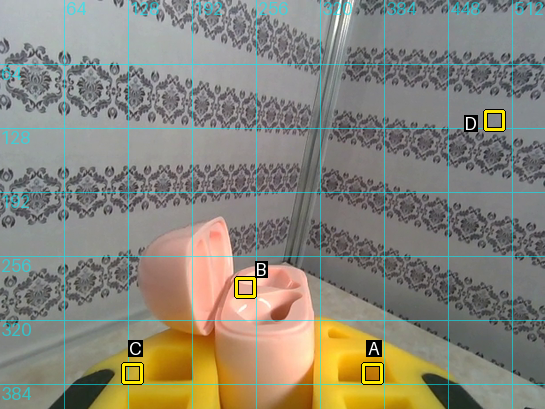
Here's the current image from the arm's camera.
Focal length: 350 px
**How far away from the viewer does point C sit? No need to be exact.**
roughly 6 centimeters

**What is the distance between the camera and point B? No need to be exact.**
roughly 8 centimeters

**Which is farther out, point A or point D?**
point D

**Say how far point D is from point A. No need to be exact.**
roughly 68 centimeters

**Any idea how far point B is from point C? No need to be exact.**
roughly 3 centimeters

